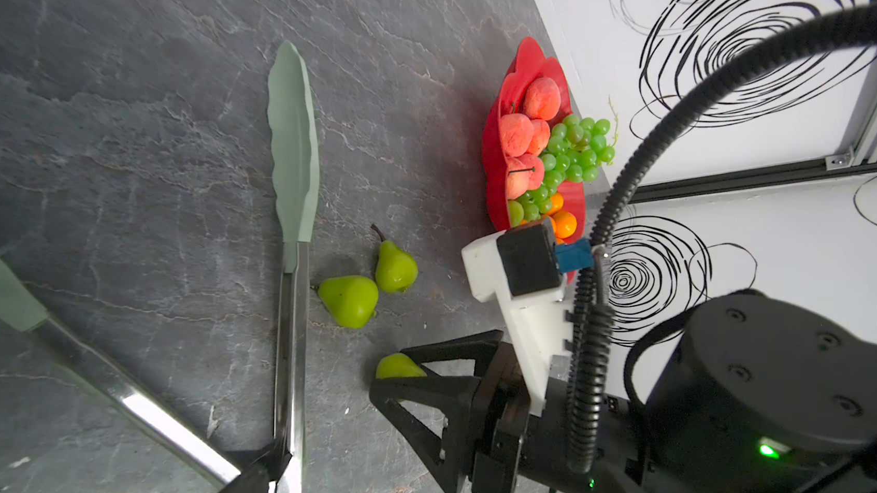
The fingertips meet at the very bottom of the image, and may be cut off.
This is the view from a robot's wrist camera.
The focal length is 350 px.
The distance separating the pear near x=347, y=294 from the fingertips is 125 millimeters.
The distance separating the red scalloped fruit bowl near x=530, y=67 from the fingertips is 402 millimeters.
